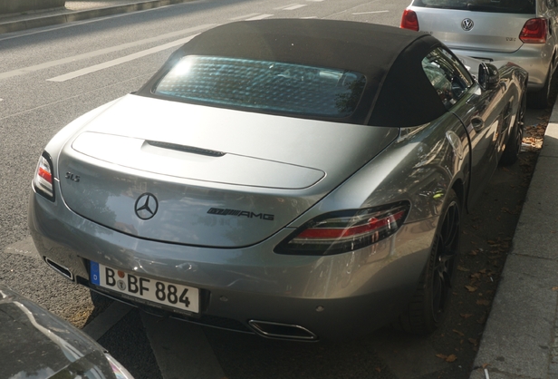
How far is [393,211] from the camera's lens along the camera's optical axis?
10.4ft

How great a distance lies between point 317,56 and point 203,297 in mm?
1571

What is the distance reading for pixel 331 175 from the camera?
3.17 m

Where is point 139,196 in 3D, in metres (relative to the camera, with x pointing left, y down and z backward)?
(0.57, 0.03, -3.13)

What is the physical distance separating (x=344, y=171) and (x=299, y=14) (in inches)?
618

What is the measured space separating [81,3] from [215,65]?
17.6m

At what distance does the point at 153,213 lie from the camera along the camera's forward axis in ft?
10.1

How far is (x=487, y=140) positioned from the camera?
15.8 feet

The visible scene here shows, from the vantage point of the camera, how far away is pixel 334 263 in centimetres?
299

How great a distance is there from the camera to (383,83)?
12.5 ft

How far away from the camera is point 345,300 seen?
10.0 feet

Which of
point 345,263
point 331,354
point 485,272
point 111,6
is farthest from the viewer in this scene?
point 111,6

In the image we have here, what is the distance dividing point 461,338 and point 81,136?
212cm

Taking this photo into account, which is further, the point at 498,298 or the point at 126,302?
the point at 498,298

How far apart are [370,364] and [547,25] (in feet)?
19.4

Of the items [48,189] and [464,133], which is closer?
[48,189]

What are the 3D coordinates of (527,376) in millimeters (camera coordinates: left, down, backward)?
(-1106, 832, -3378)

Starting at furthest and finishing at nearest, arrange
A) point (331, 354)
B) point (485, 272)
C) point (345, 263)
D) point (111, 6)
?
point (111, 6) > point (485, 272) > point (331, 354) > point (345, 263)

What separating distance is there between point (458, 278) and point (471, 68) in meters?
2.05

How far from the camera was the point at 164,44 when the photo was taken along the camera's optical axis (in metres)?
13.4

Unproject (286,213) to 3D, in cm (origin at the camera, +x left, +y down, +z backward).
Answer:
(-3, 9, -300)

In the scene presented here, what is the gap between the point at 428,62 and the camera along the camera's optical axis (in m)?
4.35

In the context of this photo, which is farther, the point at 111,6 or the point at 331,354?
the point at 111,6
